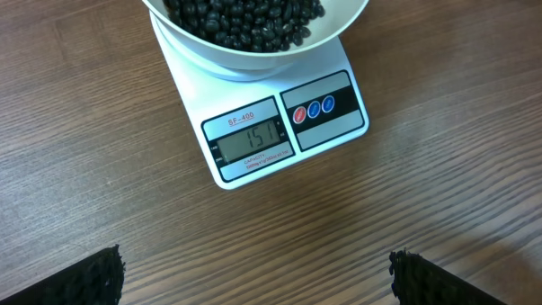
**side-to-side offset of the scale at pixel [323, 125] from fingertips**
Close to 5.2 cm right.

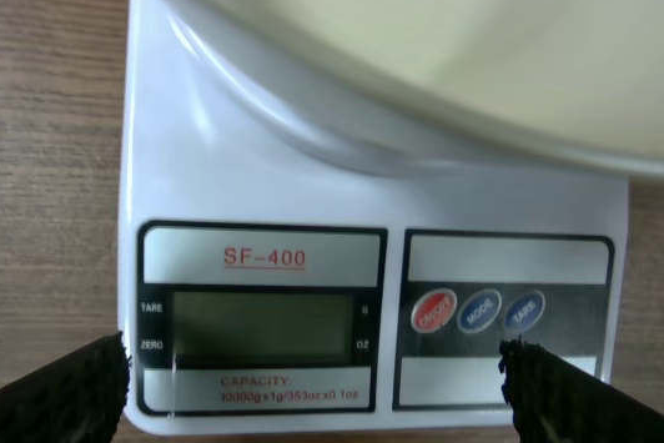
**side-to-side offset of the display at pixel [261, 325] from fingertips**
Close to 1.7 cm left.

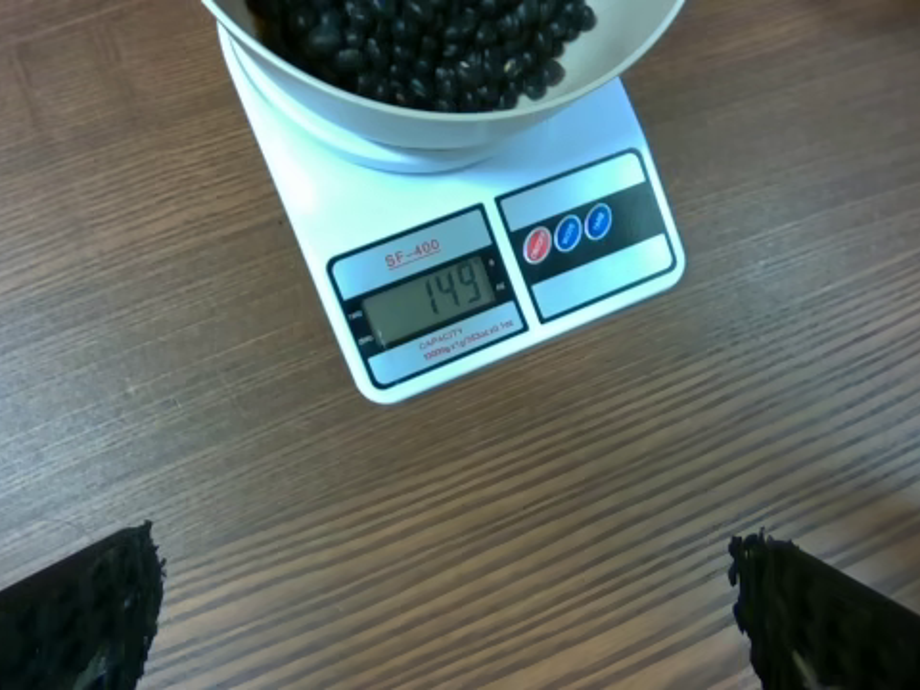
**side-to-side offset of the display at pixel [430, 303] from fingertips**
Close to 1.3 cm left.

